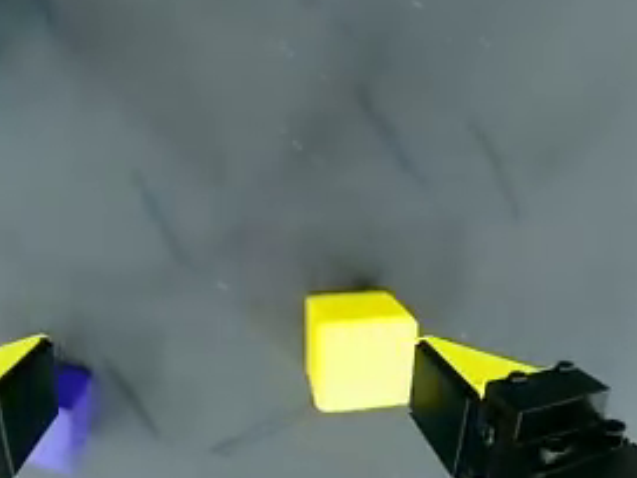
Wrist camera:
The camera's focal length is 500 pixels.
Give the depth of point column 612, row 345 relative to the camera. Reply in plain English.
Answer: The range from the camera to point column 612, row 345 is 19.7 cm.
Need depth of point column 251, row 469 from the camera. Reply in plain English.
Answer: Point column 251, row 469 has a depth from the camera of 18.3 cm.
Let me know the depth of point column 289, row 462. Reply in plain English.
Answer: Measured from the camera, point column 289, row 462 is 18.4 cm away.
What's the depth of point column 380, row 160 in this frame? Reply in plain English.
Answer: In camera coordinates, point column 380, row 160 has a depth of 16.9 cm.
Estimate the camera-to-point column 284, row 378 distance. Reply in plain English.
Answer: The range from the camera to point column 284, row 378 is 17.8 cm.
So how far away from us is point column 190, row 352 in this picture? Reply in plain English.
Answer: In camera coordinates, point column 190, row 352 has a depth of 17.2 cm.
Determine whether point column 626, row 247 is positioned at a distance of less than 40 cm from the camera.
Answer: Yes
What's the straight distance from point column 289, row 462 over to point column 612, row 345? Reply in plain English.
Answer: Taking depth into account, point column 289, row 462 and point column 612, row 345 are 15.1 cm apart.
